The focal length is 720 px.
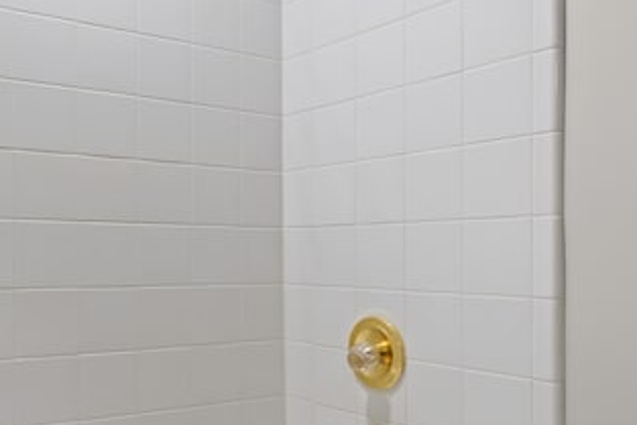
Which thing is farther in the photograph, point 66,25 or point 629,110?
point 66,25

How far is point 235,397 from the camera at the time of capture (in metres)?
1.82

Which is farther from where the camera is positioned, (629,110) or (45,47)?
(45,47)

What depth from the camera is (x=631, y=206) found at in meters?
1.30

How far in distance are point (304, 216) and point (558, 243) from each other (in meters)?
0.69

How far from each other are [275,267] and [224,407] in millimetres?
391

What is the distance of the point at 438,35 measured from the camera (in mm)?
1586

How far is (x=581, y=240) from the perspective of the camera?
4.45 ft

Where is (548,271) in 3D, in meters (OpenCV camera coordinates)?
(0.40, 0.11, 1.39)

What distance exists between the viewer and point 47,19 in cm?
154

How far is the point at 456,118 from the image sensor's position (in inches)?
60.9

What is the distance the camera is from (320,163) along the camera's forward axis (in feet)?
6.08

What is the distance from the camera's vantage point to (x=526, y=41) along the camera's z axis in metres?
1.44

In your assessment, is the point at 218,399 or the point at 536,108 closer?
the point at 536,108

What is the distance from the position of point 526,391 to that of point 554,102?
53 centimetres

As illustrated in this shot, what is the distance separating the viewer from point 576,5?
138 centimetres

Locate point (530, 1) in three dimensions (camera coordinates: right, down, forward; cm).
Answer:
(38, -39, 143)

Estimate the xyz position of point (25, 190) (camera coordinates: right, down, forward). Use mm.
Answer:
(-634, -50, 1484)

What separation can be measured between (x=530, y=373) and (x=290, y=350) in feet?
2.29

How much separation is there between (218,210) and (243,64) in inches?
15.5

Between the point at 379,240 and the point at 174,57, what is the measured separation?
0.66 meters
